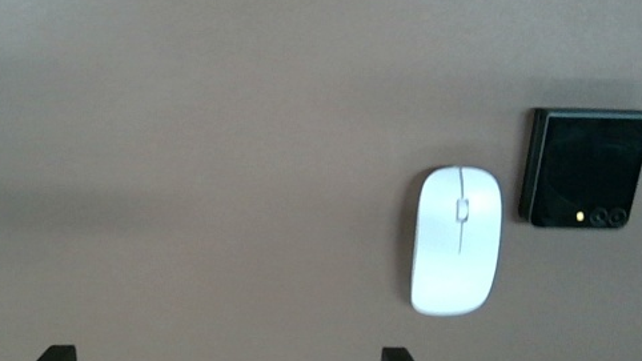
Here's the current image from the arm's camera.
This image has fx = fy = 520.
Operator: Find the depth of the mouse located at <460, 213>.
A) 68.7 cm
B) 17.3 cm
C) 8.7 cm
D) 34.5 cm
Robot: D) 34.5 cm
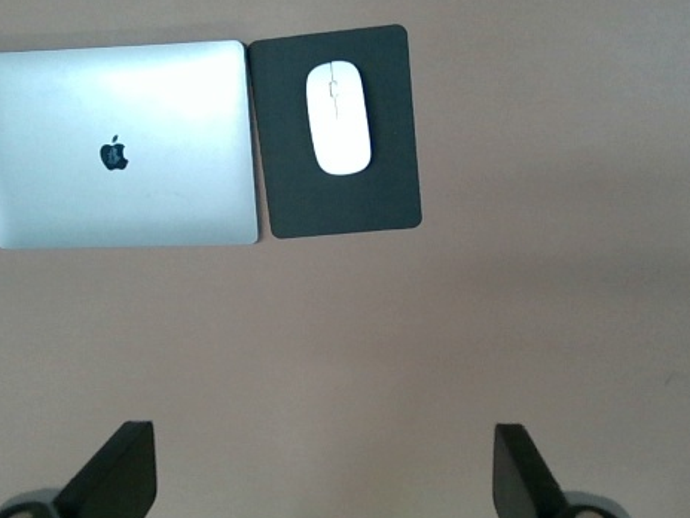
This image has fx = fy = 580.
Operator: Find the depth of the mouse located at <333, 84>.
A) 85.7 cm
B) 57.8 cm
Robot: B) 57.8 cm
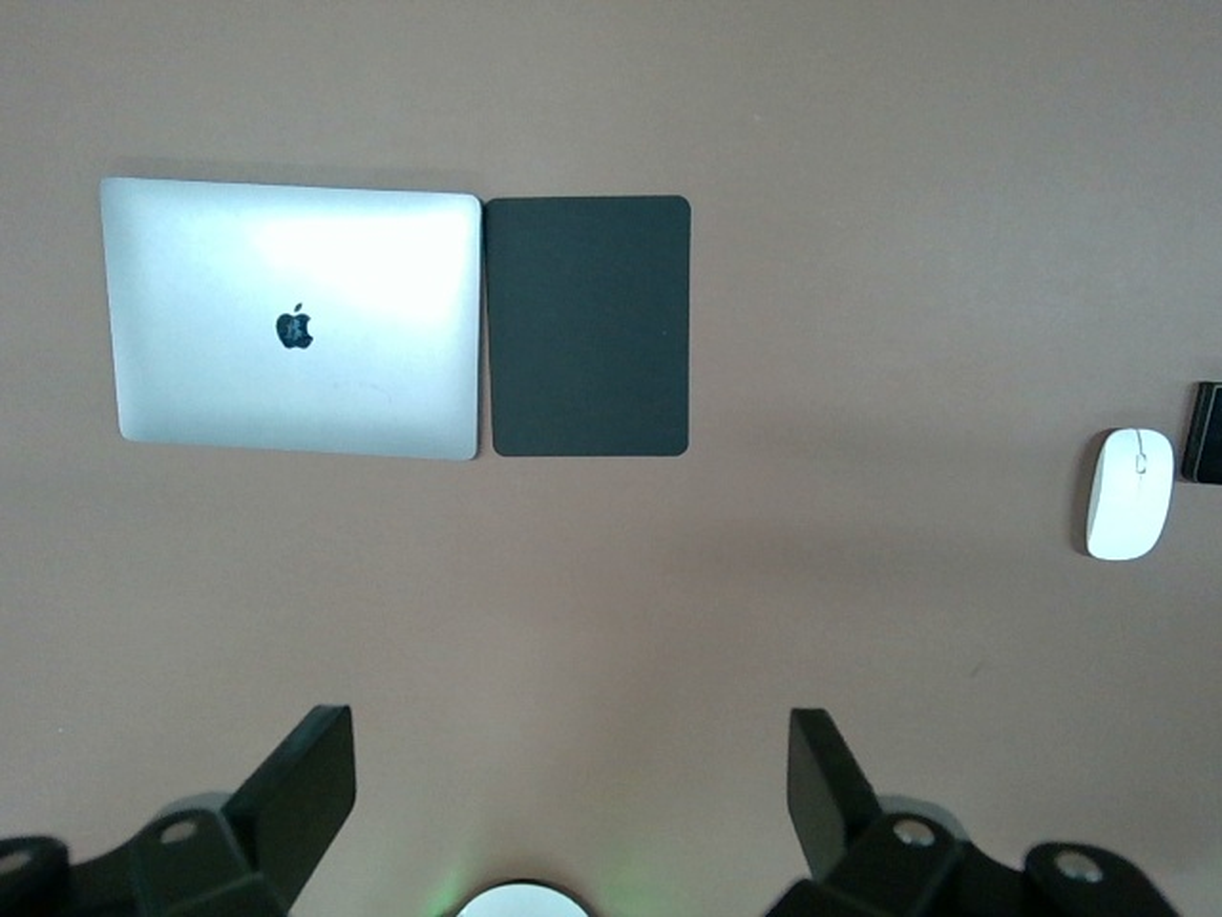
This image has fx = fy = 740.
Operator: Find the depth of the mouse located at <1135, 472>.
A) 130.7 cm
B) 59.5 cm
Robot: B) 59.5 cm
